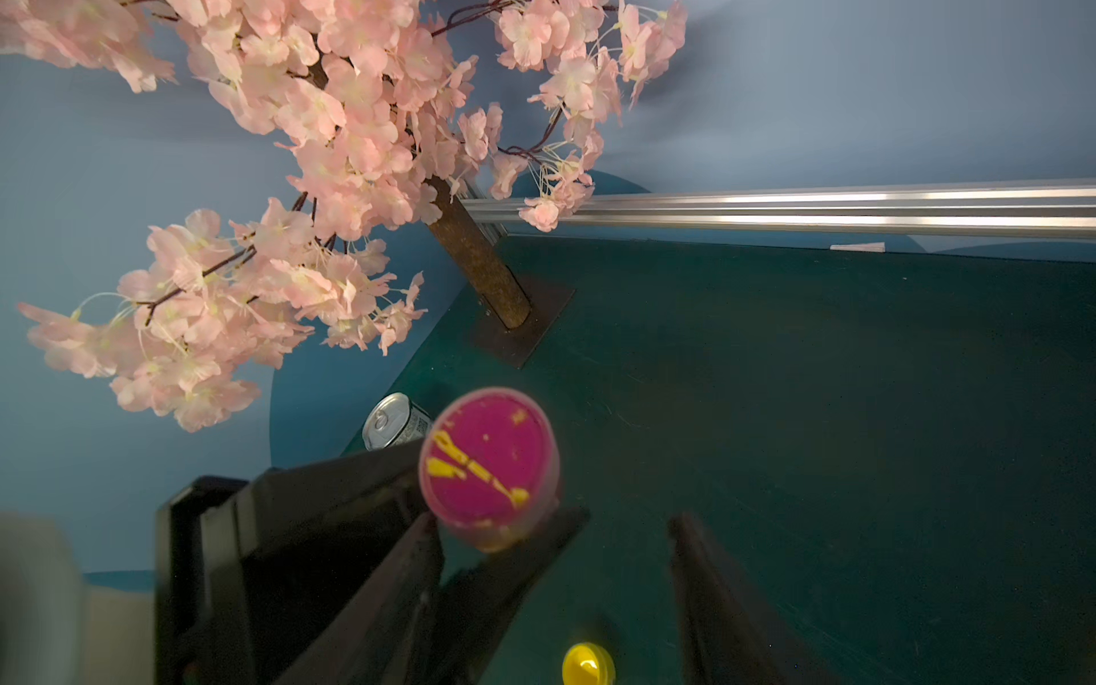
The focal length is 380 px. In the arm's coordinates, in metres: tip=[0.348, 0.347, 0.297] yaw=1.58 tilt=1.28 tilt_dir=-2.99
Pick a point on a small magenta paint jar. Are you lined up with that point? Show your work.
Small magenta paint jar: pixel (488, 458)
Going straight down, the gripper lands at: (717, 669)
Error right in the image ≈ -0.005 m
Error up in the image ≈ 0.010 m
Image right, in the arm's axes = (cos(yaw), sin(yaw)) = (cos(1.58), sin(1.58)) = (-0.009, 1.000)
Image up, in the arm's axes = (-sin(yaw), cos(yaw)) = (-1.000, -0.009)
Move = error right × image right + error up × image up = -0.005 × (-0.009, 1.000) + 0.010 × (-1.000, -0.009) = (-0.010, -0.005) m
Goal = tip + move = (0.348, 0.347) + (-0.010, -0.005) = (0.338, 0.342) m
Distance to move = √((-0.010)² + (-0.005)²) = 0.011 m
Lined up (within 0.02 m)? 0.011 < 0.02, so yes
